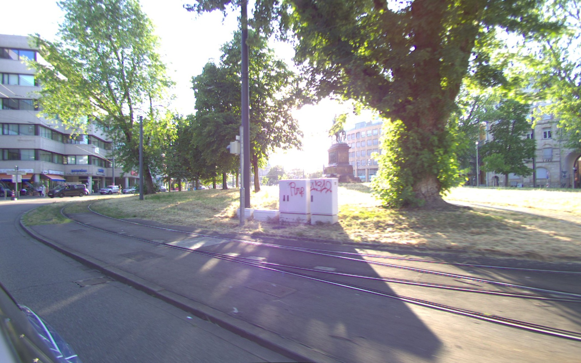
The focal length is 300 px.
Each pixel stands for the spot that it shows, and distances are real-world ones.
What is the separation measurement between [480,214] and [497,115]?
1804 inches

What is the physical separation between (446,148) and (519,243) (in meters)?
3.99

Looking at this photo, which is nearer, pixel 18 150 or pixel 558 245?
pixel 558 245

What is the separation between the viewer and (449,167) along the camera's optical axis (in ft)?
31.1

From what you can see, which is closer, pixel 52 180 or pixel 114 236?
pixel 114 236

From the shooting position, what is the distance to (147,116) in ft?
105

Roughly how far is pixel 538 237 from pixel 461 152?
12.5 ft

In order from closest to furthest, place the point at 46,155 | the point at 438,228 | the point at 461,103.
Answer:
the point at 438,228, the point at 461,103, the point at 46,155

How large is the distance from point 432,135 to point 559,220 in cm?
400

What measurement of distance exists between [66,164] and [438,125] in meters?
73.3

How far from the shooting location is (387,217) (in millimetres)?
8842

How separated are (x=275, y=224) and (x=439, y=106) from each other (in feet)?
21.3

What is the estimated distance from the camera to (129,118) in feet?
104

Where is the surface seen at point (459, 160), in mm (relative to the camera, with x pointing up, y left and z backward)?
(621, -5647, -9834)

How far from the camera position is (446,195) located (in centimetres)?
994

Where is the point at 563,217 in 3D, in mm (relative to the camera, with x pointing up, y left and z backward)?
(-1051, -8078, -8779)

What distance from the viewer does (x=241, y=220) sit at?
11502 millimetres

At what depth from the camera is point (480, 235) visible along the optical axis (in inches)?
264

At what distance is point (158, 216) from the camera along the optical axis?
13224 mm

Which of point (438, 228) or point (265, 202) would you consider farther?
point (265, 202)

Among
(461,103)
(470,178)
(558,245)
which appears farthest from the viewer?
(470,178)

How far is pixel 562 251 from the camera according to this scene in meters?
5.61

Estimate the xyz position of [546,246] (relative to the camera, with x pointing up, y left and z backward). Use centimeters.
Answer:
(-125, -512, -592)
